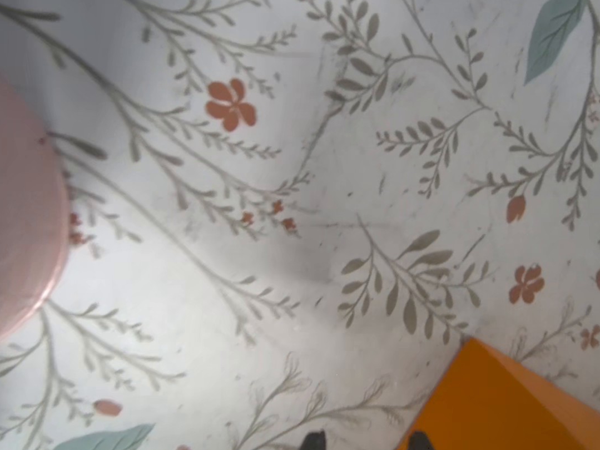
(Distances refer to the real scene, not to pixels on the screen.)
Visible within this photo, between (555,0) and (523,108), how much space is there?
3.5 cm

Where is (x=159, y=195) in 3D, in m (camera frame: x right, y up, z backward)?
(-0.041, 0.008, -0.124)

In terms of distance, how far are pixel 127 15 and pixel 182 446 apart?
132mm

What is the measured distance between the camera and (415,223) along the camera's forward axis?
13.2cm

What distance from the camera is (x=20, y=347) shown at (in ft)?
0.429

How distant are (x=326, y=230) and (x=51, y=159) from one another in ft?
0.262

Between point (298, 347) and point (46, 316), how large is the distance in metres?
0.079

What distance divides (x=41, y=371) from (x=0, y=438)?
2.5 centimetres

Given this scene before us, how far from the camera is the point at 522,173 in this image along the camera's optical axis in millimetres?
130

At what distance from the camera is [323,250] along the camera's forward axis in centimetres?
13.1

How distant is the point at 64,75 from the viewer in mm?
116

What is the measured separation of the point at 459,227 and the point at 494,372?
5.2cm

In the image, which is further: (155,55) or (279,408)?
(279,408)

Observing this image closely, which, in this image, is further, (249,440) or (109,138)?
(249,440)

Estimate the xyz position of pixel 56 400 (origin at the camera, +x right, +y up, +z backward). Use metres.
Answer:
(-0.078, -0.054, -0.135)

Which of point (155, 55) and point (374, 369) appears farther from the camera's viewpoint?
point (374, 369)

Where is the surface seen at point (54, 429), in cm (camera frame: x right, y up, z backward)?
(-7.9, -6.4, -13.7)

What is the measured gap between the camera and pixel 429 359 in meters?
0.143

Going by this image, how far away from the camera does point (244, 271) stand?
0.429 feet

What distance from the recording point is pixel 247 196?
126 millimetres

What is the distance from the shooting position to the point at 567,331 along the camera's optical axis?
14.6cm
